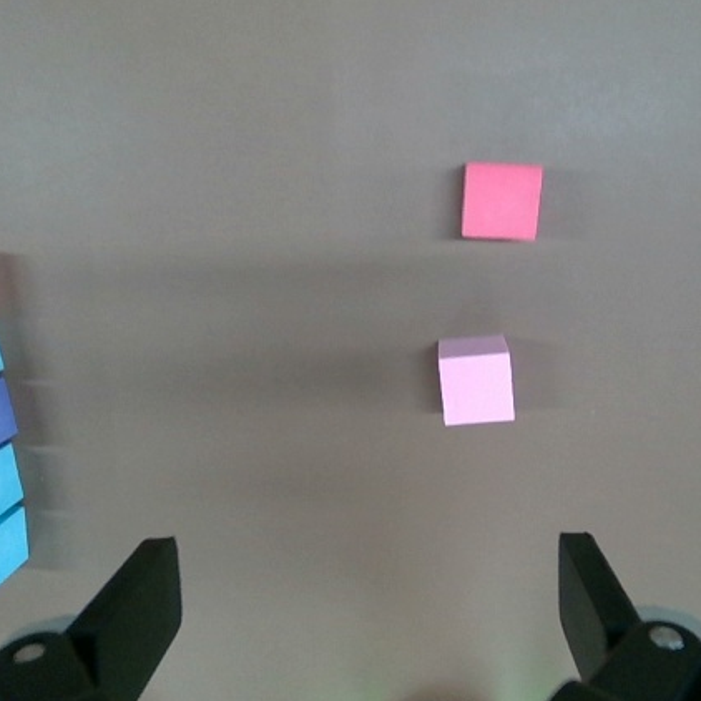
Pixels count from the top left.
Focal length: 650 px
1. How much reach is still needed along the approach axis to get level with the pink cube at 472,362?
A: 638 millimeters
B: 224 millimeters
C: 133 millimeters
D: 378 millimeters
D
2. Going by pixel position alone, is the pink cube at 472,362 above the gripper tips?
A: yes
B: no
A
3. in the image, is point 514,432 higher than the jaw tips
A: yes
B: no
A
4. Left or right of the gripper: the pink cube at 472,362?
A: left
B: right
B
